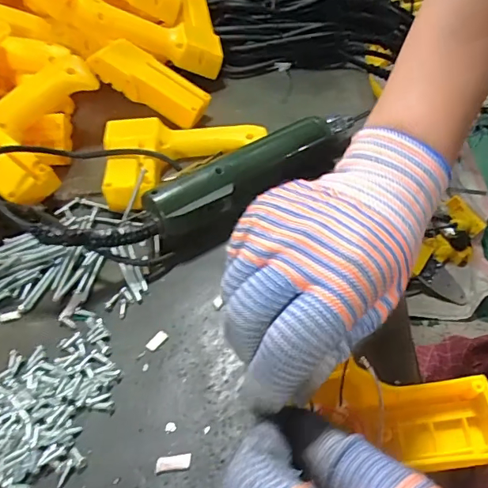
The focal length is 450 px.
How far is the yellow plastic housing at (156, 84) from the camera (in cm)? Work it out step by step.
Opposite edges: (98, 50), (201, 118)
Real size across the view: about 12.8 cm
Apparent size = sqrt((201 - 98)^2 + (118 - 50)^2) = 123 px
Distance = focal length * real size / apparent size = 450 * 12.8 / 123 = 46.8 cm
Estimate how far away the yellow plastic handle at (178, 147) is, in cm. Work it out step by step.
Opposite edges: (102, 145), (267, 133)
Real size across the view: about 15.2 cm
Apparent size = sqrt((267 - 102)^2 + (145 - 133)^2) = 165 px
Distance = focal length * real size / apparent size = 450 * 15.2 / 165 = 41.5 cm
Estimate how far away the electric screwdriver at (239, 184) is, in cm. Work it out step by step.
Opposite edges: (149, 214), (360, 117)
Real size across the view: about 20.5 cm
Apparent size = sqrt((360 - 149)^2 + (214 - 117)^2) = 232 px
Distance = focal length * real size / apparent size = 450 * 20.5 / 232 = 39.8 cm
